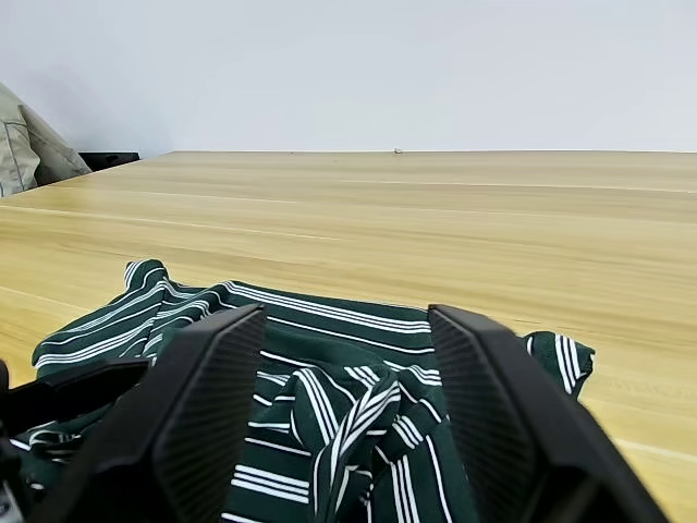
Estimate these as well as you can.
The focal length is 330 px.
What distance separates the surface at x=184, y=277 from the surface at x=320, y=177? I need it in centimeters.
36.3 cm.
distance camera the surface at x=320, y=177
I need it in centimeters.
63.1 cm.
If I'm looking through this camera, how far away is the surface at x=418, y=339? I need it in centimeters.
22.5 cm.
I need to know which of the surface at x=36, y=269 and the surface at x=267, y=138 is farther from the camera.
The surface at x=267, y=138.
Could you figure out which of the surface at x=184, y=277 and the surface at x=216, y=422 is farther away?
The surface at x=184, y=277.
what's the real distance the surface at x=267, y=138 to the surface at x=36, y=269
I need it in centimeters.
60.7 cm.
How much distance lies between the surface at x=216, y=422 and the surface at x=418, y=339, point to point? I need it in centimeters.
17.3 cm.
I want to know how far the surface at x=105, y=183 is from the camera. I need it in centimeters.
72.6 cm.
